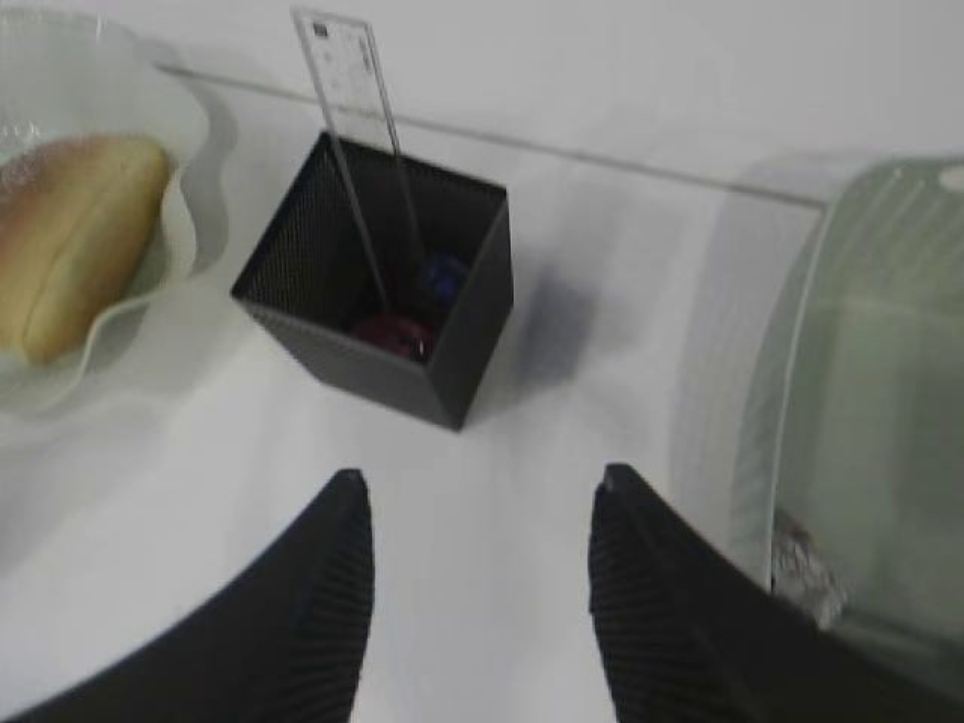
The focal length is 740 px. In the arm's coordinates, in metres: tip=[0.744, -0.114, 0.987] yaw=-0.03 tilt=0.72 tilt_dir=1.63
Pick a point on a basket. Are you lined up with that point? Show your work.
Basket: pixel (881, 422)
Going straight down, the gripper lands at: (505, 526)
Gap right in the image ~ 0.165 m
Gap up in the image ~ 0.042 m
Image right, in the arm's axes = (cos(yaw), sin(yaw)) = (cos(-0.03), sin(-0.03)) = (1.000, -0.030)
Image up, in the arm's axes = (-sin(yaw), cos(yaw)) = (0.030, 1.000)
Move = gap right * image right + gap up * image up = 0.165 * (1.000, -0.030) + 0.042 * (0.030, 1.000) = (0.166, 0.037) m
Target = tip + move = (0.744, -0.114) + (0.166, 0.037) = (0.910, -0.077) m
Length of the move = sqrt(0.166**2 + 0.037**2) = 0.170 m
Lined up (within 0.02 m)? 0.170 >= 0.02, so no
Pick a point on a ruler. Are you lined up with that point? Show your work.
Ruler: pixel (357, 119)
Going straight down, the gripper lands at: (505, 526)
Gap right in the image ~ -0.046 m
Gap up in the image ~ 0.134 m
Image right, in the arm's axes = (cos(yaw), sin(yaw)) = (cos(-0.03), sin(-0.03)) = (1.000, -0.030)
Image up, in the arm's axes = (-sin(yaw), cos(yaw)) = (0.030, 1.000)
Move = gap right * image right + gap up * image up = -0.046 * (1.000, -0.030) + 0.134 * (0.030, 1.000) = (-0.042, 0.135) m
Target = tip + move = (0.744, -0.114) + (-0.042, 0.135) = (0.702, 0.021) m
Length of the move = sqrt((-0.042)**2 + 0.135**2) = 0.141 m
Lined up (within 0.02 m)? 0.141 >= 0.02, so no
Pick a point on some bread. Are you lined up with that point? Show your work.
Bread: pixel (76, 235)
Going straight down, the gripper lands at: (505, 526)
Gap right in the image ~ -0.180 m
Gap up in the image ~ 0.122 m
Image right, in the arm's axes = (cos(yaw), sin(yaw)) = (cos(-0.03), sin(-0.03)) = (1.000, -0.030)
Image up, in the arm's axes = (-sin(yaw), cos(yaw)) = (0.030, 1.000)
Move = gap right * image right + gap up * image up = -0.180 * (1.000, -0.030) + 0.122 * (0.030, 1.000) = (-0.176, 0.127) m
Target = tip + move = (0.744, -0.114) + (-0.176, 0.127) = (0.568, 0.013) m
Length of the move = sqrt((-0.176)**2 + 0.127**2) = 0.217 m
Lined up (within 0.02 m)? 0.217 >= 0.02, so no
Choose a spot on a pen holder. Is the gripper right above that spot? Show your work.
Pen holder: pixel (384, 286)
Going straight down, the gripper lands at: (505, 526)
Gap right in the image ~ -0.053 m
Gap up in the image ~ 0.107 m
Image right, in the arm's axes = (cos(yaw), sin(yaw)) = (cos(-0.03), sin(-0.03)) = (1.000, -0.030)
Image up, in the arm's axes = (-sin(yaw), cos(yaw)) = (0.030, 1.000)
Move = gap right * image right + gap up * image up = -0.053 * (1.000, -0.030) + 0.107 * (0.030, 1.000) = (-0.050, 0.109) m
Target = tip + move = (0.744, -0.114) + (-0.050, 0.109) = (0.694, -0.005) m
Length of the move = sqrt((-0.050)**2 + 0.109**2) = 0.120 m
Lined up (within 0.02 m)? 0.120 >= 0.02, so no
